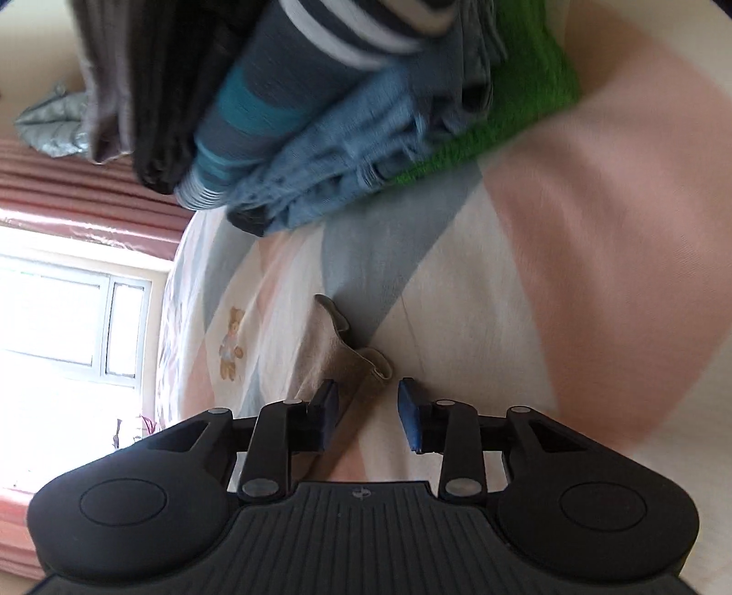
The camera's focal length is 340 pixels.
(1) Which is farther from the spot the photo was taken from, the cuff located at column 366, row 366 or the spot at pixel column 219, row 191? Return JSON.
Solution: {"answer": "spot at pixel column 219, row 191"}
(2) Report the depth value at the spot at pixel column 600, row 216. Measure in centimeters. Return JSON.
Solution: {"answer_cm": 9.8}
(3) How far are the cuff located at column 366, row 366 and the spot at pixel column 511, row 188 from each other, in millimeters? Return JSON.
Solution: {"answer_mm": 109}
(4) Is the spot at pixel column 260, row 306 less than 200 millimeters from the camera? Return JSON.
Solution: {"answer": false}
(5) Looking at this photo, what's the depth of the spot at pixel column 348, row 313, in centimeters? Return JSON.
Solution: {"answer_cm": 20.4}
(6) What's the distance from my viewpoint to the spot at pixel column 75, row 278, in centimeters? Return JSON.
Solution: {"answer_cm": 193.4}
